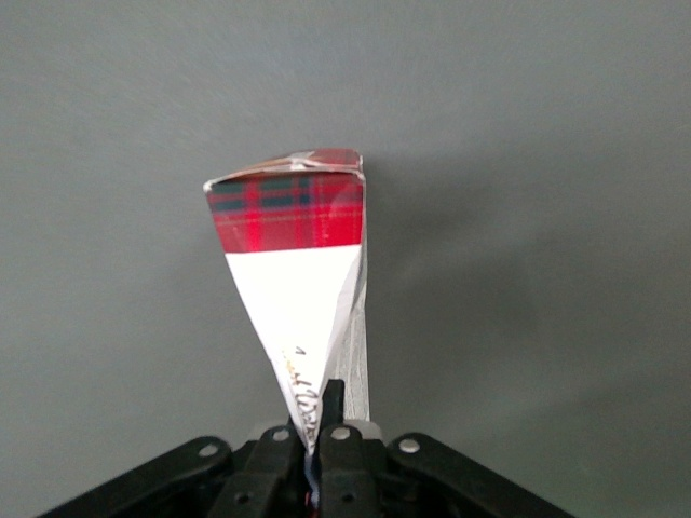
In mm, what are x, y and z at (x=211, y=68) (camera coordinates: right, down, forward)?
(-76, -108, 229)

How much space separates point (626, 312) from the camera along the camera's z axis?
0.280 meters

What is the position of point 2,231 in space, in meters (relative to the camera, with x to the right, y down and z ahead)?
(-0.209, -0.020, 0.252)

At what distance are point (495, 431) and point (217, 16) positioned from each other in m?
0.321

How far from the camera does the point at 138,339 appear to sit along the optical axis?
276 millimetres

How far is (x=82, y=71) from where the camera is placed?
0.746 feet

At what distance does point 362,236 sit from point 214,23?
0.547 feet

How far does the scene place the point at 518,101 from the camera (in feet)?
0.784

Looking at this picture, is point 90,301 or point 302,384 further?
point 90,301

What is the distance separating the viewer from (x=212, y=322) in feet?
0.899

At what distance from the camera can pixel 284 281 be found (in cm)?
13.3

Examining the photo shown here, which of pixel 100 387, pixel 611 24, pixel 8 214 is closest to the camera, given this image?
pixel 611 24

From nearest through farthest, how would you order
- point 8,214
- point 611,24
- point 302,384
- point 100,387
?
point 302,384 < point 611,24 < point 8,214 < point 100,387

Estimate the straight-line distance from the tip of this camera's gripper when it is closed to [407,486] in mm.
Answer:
65

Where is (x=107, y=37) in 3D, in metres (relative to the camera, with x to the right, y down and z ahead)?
(-0.129, -0.122, 0.223)

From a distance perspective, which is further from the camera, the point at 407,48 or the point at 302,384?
the point at 407,48

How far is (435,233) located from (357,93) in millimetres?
95

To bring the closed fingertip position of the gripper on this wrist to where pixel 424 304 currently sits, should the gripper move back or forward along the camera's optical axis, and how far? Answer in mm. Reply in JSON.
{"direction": "forward", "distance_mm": 111}

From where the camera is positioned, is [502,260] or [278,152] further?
[502,260]

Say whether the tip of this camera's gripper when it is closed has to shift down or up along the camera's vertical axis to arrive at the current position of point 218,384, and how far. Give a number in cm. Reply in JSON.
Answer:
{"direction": "down", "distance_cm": 3.1}

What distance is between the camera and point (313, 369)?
0.131 meters

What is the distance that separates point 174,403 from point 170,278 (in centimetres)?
9.2

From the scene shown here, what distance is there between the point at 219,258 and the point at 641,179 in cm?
26.4

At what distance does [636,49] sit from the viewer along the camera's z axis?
23.2 centimetres

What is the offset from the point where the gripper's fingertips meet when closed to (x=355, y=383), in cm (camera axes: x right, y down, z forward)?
(1.7, 2.4, 10.4)

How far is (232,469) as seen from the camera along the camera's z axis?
10.8 cm

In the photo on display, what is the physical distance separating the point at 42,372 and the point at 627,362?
15.87 inches
